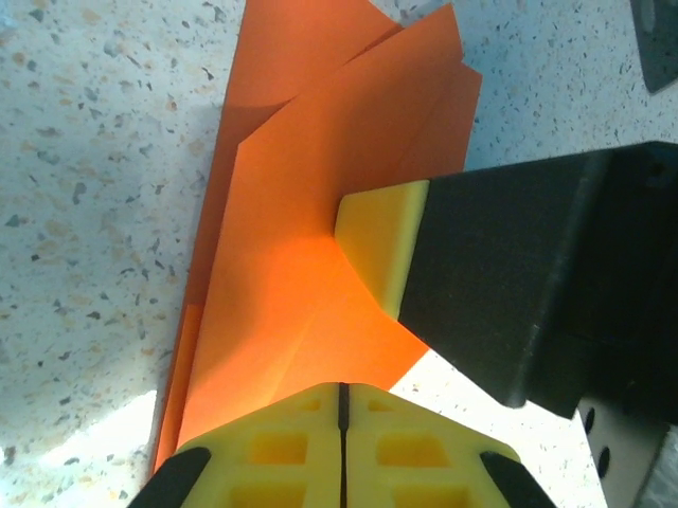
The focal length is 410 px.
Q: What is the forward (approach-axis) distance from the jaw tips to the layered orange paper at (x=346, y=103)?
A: 0.067 metres
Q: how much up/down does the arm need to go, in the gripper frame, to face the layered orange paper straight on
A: up: 0.056 metres
